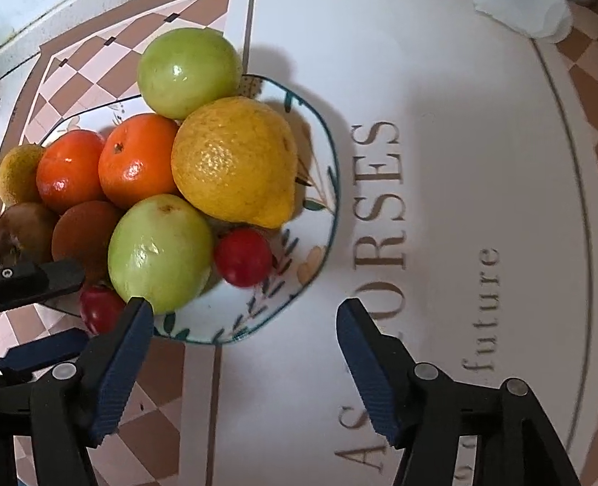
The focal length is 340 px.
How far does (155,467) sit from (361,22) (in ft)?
1.14

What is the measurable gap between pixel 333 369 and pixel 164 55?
7.34 inches

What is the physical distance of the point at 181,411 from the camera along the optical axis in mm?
184

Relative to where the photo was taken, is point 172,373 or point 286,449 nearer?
point 286,449

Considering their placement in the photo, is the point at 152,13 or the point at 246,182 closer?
the point at 246,182

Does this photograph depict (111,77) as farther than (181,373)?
Yes

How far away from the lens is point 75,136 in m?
0.18

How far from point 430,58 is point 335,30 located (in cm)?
7.1

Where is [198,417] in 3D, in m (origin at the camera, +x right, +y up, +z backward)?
(-0.057, -0.108, -0.182)

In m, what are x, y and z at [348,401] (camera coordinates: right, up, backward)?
(0.029, -0.085, -0.166)

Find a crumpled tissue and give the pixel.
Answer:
(525, 3)

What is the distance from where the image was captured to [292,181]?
6.10 inches

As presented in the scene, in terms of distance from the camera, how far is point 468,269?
165mm

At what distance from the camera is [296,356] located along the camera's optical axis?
17.7 cm

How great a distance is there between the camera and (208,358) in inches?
7.38

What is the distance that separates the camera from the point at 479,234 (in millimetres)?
167

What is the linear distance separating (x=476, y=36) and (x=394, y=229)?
0.514 feet

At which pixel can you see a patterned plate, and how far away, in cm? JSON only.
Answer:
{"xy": [320, 194], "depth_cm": 16.7}

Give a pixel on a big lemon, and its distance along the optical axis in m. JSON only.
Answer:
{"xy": [235, 161], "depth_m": 0.138}

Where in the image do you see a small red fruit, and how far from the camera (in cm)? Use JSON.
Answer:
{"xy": [242, 255], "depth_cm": 15.9}

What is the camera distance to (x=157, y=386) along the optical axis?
0.19m
